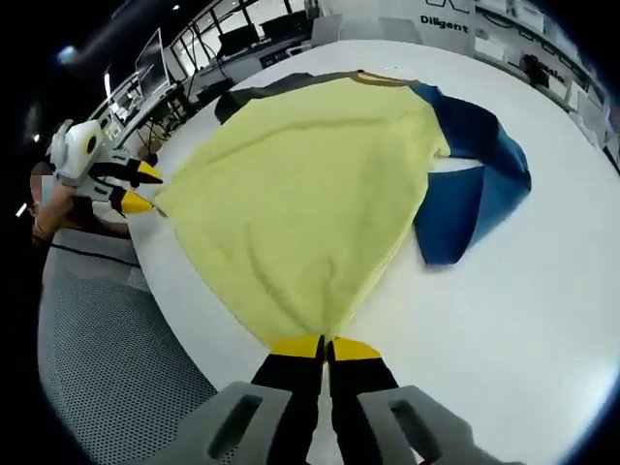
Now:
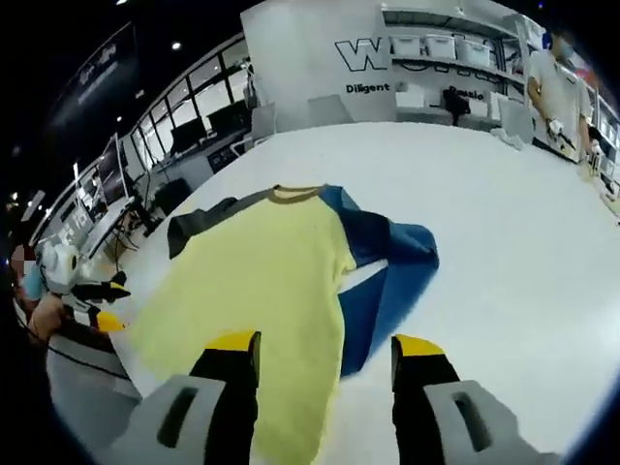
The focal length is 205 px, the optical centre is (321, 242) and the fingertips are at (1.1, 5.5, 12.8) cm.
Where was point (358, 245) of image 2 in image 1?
[454, 137]
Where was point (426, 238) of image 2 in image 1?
[523, 158]
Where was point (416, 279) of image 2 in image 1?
[509, 191]
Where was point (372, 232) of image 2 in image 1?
[475, 126]
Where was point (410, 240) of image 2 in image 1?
[512, 149]
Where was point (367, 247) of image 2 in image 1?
[465, 141]
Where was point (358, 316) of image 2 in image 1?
[454, 202]
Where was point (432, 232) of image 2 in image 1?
[525, 156]
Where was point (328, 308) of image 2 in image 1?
[416, 182]
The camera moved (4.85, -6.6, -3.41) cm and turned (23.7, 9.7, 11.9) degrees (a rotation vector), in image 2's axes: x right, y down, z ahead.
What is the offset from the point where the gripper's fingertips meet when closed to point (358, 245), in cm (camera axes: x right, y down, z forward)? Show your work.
Match in image 1: (454, 137)
Lens distortion: too large to triangulate
Depth ≈ 26.9 cm
Right of the camera ≈ 5.0 cm
Down from the camera ≈ 0.5 cm
From the fingertips = (right, down, depth) - fingertips = (5.0, 0.5, 26.9) - (1.1, 5.5, 12.8) = (3.9, -5.0, 14.1) cm
Would closing now pinch that exact spot? no
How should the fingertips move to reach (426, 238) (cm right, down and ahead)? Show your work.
Match in image 1: (523, 158)
Lens distortion: too large to triangulate
Depth ≈ 23.7 cm
Right of the camera ≈ 13.5 cm
Down from the camera ≈ -0.4 cm
From the fingertips = (right, down, depth) - fingertips = (13.5, -0.4, 23.7) - (1.1, 5.5, 12.8) = (12.4, -5.9, 10.9) cm
Would closing now pinch that exact spot? no
